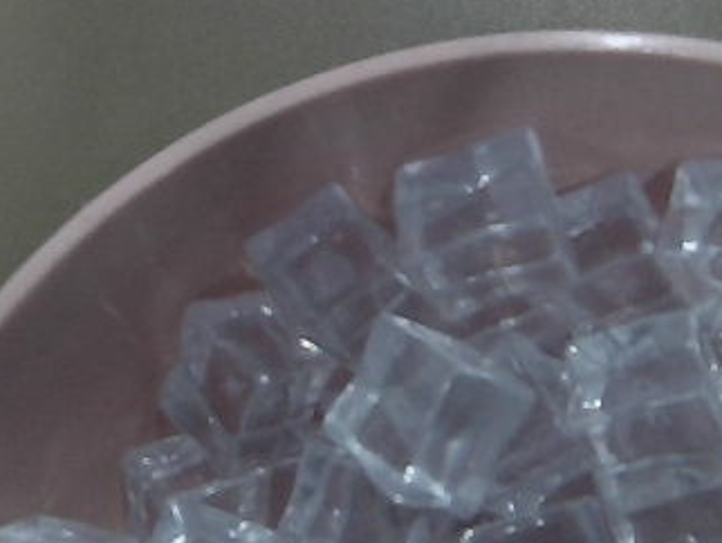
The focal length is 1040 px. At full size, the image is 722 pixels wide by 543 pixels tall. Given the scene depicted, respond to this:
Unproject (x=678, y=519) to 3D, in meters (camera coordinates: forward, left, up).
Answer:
(0.171, -0.050, -0.039)

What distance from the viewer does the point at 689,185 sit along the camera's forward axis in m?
0.17

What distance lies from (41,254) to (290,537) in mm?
66

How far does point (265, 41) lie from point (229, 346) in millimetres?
108

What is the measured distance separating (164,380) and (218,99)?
9.6 centimetres

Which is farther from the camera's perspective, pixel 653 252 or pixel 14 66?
pixel 14 66

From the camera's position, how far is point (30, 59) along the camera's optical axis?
259 mm

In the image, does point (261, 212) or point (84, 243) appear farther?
point (261, 212)

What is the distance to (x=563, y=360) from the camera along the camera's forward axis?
0.566ft

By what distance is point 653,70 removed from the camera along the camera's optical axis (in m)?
0.15

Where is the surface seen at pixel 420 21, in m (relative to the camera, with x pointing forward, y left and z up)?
(0.259, -0.015, 0.063)

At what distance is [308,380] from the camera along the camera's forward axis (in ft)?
0.58

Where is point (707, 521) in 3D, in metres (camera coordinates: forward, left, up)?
(0.171, -0.054, -0.039)

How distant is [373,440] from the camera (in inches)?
6.78

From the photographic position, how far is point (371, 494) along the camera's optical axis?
0.570 ft

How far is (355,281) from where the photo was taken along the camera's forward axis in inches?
6.86

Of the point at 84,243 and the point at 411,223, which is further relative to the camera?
the point at 411,223

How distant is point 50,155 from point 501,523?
0.15m

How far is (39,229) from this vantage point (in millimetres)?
249

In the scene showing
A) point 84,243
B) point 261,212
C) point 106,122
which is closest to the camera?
point 84,243

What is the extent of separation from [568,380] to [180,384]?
65mm

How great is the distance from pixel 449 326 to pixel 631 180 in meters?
0.04

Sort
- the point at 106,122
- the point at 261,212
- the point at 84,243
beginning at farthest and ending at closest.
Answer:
the point at 106,122
the point at 261,212
the point at 84,243
